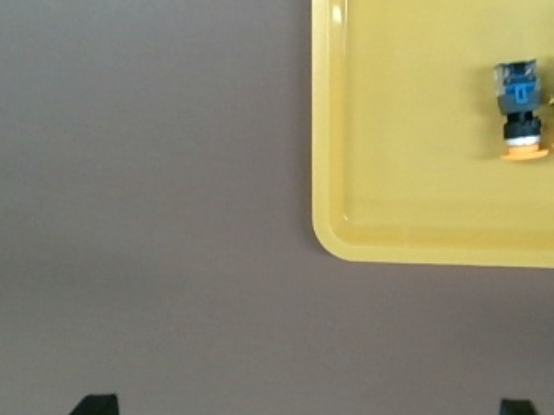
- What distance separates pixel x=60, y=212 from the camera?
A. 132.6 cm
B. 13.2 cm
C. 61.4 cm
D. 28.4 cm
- C. 61.4 cm
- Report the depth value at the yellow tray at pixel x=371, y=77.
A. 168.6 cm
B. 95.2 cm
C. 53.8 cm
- C. 53.8 cm
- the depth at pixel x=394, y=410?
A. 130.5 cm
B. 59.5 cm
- B. 59.5 cm
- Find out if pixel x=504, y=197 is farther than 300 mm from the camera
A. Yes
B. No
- A. Yes
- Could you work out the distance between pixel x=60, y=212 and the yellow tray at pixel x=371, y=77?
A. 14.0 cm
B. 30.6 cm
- B. 30.6 cm
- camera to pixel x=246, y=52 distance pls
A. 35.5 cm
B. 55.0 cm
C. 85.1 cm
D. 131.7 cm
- B. 55.0 cm
